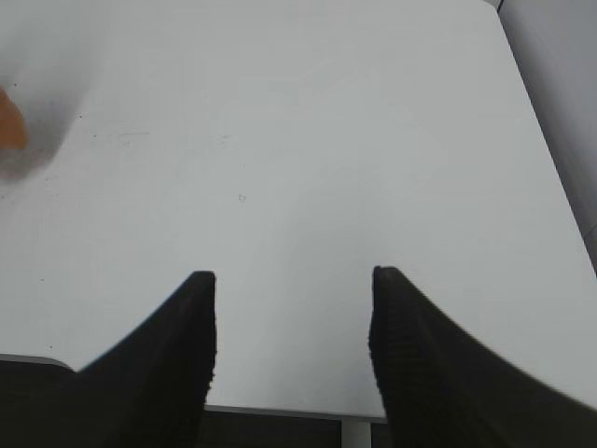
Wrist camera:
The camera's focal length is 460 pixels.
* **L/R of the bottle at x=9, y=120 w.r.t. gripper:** left
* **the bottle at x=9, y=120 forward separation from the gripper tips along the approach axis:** 302 millimeters
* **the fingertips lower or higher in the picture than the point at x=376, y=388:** higher
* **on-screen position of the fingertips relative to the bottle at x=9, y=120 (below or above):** below
